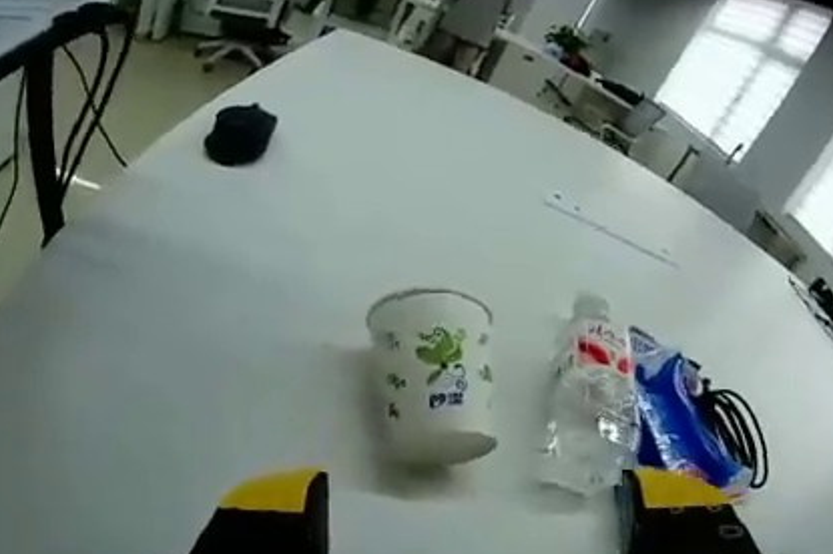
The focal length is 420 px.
Planning a pinch grasp: is the white paper cup narrower than the 13cm finger gap? Yes
Work out how long the white paper cup is. [centimeters] Roughly is fine. Roughly 9cm.
Let me know the depth of the white paper cup. [centimeters] Roughly is fine. Around 21cm.
